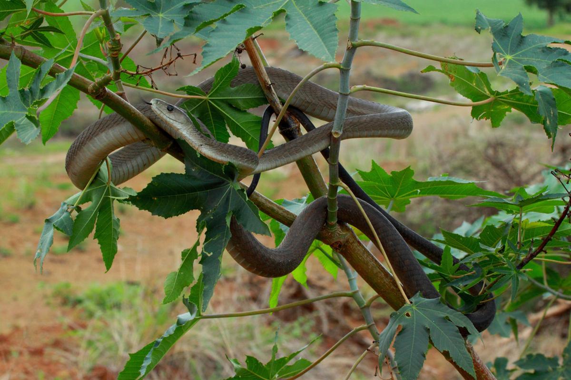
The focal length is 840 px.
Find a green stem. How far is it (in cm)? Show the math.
Position in the image: (279, 308)
Opposite edges: (197, 318), (351, 293)
Size in pixels = √((351 - 197)² + (318 - 293)²) = 156 px
Real size ≈ 22.7 cm
Depth = focal length × real size / size in pixels = 840 × 22.7 / 156 = 122.2 cm
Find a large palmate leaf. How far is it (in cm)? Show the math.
Position in the image: (211, 204)
Opposite edges: (180, 141), (228, 240)
Size in pixels = √((228 - 180)² + (240 - 141)²) = 110 px
Real size ≈ 13.9 cm
Depth = focal length × real size / size in pixels = 840 × 13.9 / 110 = 106.1 cm
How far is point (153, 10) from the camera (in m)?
1.03
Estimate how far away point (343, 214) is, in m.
1.23
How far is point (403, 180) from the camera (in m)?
1.37
